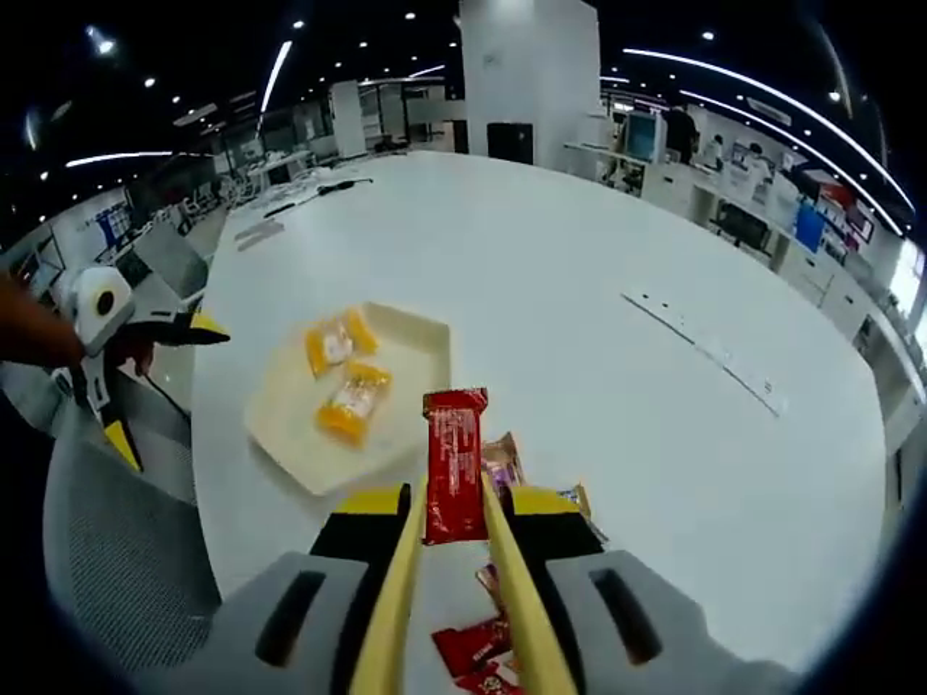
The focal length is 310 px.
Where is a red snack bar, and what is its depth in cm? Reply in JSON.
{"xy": [452, 411], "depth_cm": 15.5}
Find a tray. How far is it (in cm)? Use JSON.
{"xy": [323, 464], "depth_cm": 22.8}
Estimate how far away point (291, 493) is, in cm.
21.2
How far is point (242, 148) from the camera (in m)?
3.888
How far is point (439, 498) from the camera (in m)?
0.118
